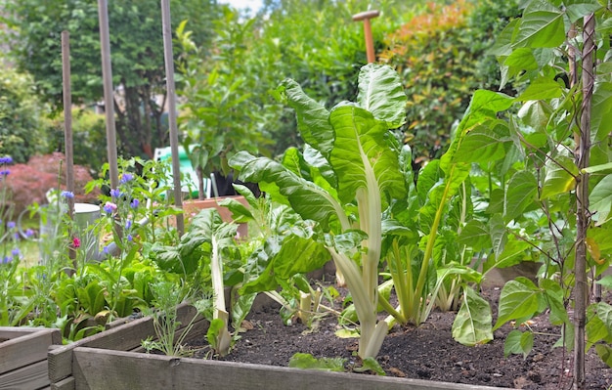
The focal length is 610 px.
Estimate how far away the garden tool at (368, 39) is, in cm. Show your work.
Edges: (358, 13), (374, 61)
Real size parallel to the image plane ≈ 30.1 cm
Size in the image = sqrt((374 - 358)^2 + (61 - 13)^2) = 51 px
Depth = focal length * real size / size in the image = 610 * 30.1 / 51 = 360.0 cm
